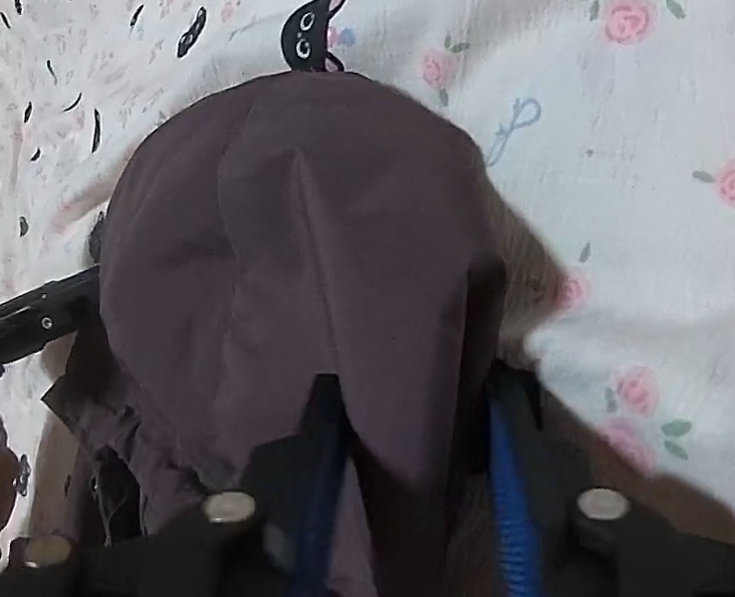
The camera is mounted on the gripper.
What's the depth to the surface at x=178, y=194? Answer: About 6.2 in
How far back from the lens is the surface at x=44, y=64? Answer: About 27.1 in
What's the z-distance of the surface at x=675, y=426 from the camera? Answer: About 3.5 in
What's the depth to the surface at x=263, y=285? Answer: About 5.4 in
